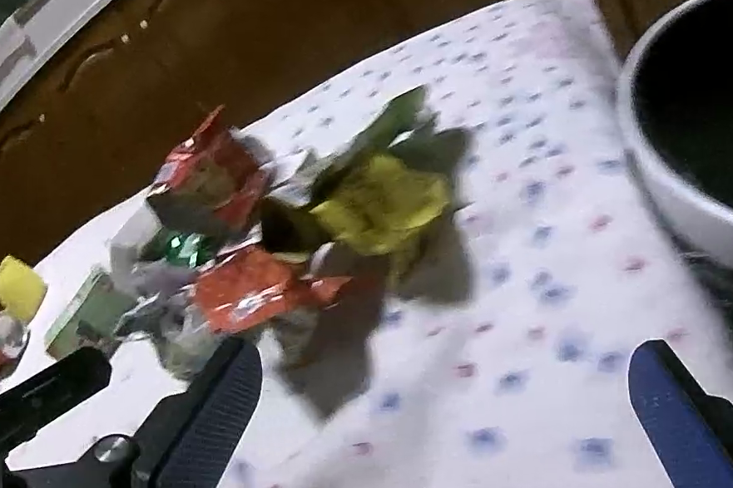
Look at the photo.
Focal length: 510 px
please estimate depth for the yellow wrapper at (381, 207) 8.9 inches
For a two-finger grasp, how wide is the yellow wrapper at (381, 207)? 1.7 inches
